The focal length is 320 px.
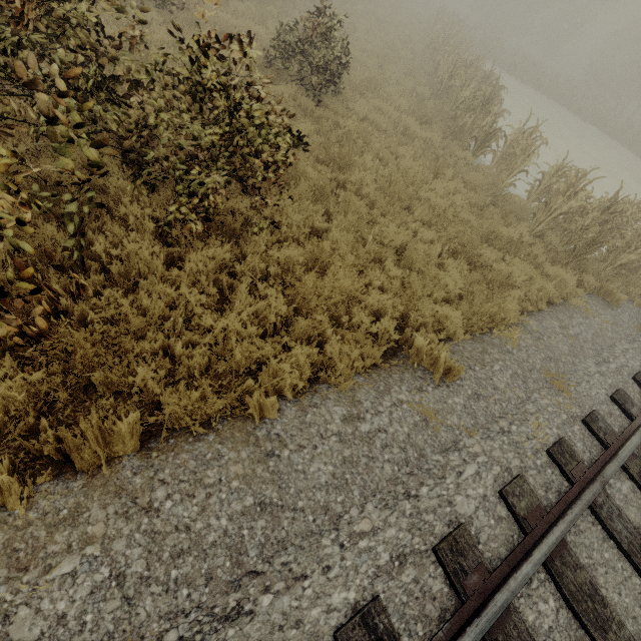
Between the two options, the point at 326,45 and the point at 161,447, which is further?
the point at 326,45

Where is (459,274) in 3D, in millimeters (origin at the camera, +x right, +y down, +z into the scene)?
(2585, -849, 5973)

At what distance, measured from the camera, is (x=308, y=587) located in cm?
232

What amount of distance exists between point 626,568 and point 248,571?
3.83m

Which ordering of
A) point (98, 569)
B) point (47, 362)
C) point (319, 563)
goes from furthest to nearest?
1. point (47, 362)
2. point (319, 563)
3. point (98, 569)

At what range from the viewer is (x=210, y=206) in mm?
3828

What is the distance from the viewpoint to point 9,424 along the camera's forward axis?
249 cm

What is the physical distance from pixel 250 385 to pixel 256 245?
7.20ft

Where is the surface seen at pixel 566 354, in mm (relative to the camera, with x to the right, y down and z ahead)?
(4178, 570, 5445)

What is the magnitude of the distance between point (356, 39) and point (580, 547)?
1959 cm

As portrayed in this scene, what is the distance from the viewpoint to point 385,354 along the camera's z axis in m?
4.64

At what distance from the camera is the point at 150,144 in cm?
481

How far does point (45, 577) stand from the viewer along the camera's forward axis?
78.9 inches

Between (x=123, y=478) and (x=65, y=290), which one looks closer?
(x=123, y=478)

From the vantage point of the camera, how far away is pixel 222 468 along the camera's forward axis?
271cm

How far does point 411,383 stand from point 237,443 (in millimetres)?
2175

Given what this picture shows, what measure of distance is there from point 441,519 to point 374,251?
4.22 m

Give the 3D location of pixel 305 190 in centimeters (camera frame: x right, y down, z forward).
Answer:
(-28, -246, 607)

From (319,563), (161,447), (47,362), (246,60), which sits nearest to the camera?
(319,563)

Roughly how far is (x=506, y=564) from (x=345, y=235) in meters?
4.75

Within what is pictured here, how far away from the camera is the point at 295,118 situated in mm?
7926

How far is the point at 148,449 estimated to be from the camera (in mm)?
2832

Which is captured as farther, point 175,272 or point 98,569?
point 175,272
